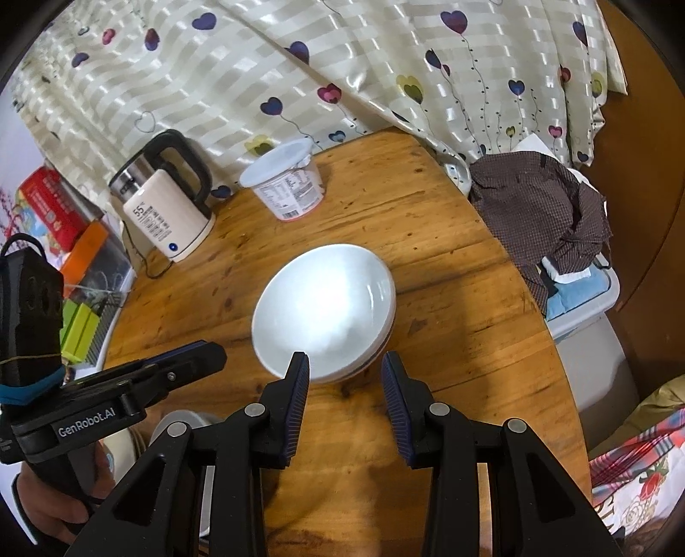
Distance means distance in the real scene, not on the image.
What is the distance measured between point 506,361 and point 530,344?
25 mm

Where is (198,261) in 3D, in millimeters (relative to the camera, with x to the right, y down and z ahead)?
(-267, -55, 436)

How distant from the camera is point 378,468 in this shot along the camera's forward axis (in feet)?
0.514

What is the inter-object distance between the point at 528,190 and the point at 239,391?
0.618m

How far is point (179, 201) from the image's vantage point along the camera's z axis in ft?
1.378

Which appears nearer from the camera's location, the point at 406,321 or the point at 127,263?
the point at 406,321

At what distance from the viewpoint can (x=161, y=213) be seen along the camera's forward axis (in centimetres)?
39.9

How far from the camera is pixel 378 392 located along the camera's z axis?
192 mm

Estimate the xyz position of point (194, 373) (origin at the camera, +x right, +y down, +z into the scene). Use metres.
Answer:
(-0.084, 0.047, 0.127)

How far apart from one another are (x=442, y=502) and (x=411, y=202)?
31.3 cm

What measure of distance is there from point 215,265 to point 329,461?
0.349 m

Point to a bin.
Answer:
(586,308)

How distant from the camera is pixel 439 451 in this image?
0.063 m

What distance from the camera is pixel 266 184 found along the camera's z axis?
32.0 cm

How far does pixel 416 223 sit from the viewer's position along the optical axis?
0.917ft

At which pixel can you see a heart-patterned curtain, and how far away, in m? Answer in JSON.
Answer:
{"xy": [342, 64], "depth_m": 0.321}

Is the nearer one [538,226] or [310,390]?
[310,390]

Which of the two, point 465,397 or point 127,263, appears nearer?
point 465,397

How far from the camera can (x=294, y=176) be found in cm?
32.0
